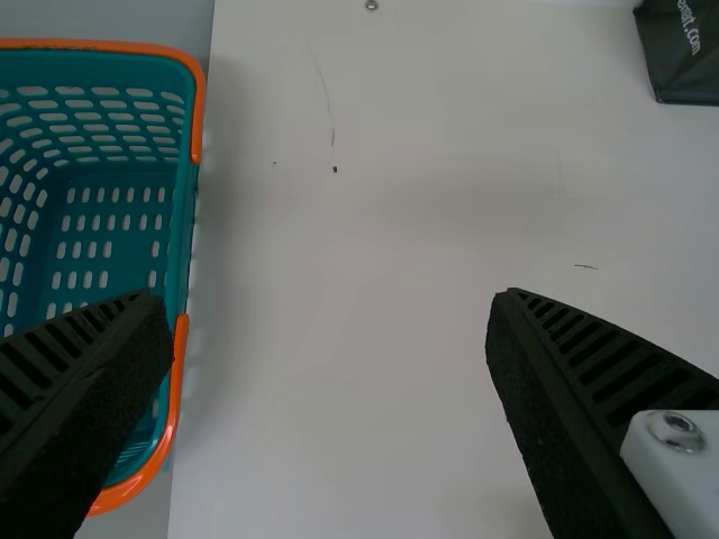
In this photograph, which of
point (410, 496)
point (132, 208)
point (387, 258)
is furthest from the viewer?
point (132, 208)

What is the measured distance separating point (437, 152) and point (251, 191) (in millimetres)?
186

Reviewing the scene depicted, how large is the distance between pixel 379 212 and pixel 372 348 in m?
0.13

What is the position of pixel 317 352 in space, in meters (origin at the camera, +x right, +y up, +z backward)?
(-0.036, -0.076, -0.372)

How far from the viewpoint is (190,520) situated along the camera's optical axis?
32.8 centimetres

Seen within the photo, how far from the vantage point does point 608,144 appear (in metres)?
0.46

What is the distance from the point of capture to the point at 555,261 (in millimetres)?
413

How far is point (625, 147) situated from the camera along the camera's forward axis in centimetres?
45.7

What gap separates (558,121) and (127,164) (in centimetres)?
49.6

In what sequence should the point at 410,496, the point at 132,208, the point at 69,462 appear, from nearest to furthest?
the point at 69,462
the point at 410,496
the point at 132,208

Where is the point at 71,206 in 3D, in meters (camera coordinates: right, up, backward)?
(-0.351, 0.069, -0.529)

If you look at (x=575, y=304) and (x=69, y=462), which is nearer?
(x=69, y=462)

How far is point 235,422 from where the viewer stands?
351 mm

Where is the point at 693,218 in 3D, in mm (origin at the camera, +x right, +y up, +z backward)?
(338, 45, -439)

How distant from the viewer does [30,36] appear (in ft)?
1.72

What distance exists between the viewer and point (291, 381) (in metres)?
0.36

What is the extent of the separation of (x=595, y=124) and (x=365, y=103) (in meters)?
0.25

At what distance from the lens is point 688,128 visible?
0.47m

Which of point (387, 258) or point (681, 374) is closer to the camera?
point (681, 374)

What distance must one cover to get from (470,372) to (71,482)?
343 millimetres

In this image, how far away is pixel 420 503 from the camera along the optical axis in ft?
1.13

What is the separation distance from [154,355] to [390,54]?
44.7 cm

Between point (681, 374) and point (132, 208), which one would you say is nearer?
point (681, 374)
